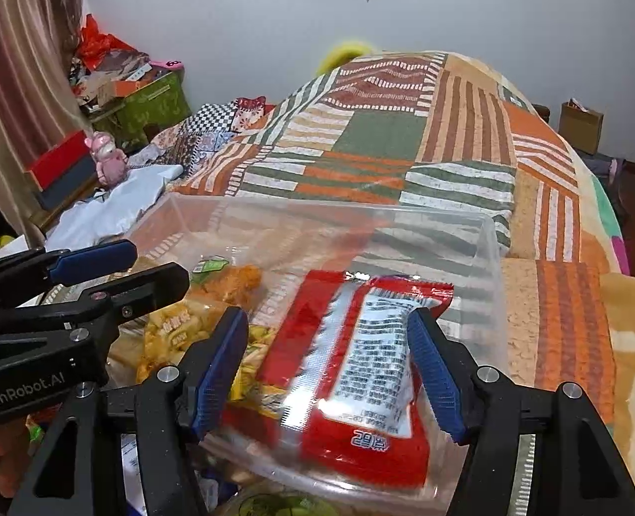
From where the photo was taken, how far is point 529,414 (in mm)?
59

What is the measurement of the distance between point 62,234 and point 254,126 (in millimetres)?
652

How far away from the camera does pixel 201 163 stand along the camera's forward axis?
0.899m

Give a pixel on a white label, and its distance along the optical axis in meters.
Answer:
[364, 371], 0.121 meters

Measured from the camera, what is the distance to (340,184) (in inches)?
13.37

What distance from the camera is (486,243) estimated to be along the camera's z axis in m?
0.154

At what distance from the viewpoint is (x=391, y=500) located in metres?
0.082

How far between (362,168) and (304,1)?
1.290m

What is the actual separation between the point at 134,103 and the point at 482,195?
155.8 centimetres

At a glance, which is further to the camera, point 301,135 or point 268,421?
point 301,135

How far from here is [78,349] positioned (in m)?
0.069

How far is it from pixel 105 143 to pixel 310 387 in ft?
3.611

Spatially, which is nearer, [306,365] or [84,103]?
[306,365]

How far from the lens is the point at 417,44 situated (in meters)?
1.099

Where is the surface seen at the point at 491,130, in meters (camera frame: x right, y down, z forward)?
(0.238, -0.170, 0.346)

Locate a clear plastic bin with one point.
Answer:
[489,227]

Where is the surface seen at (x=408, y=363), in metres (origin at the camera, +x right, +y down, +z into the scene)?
(0.038, 0.045, 0.123)

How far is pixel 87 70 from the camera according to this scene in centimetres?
124.8

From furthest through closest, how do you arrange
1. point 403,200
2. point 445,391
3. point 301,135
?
point 301,135 → point 403,200 → point 445,391
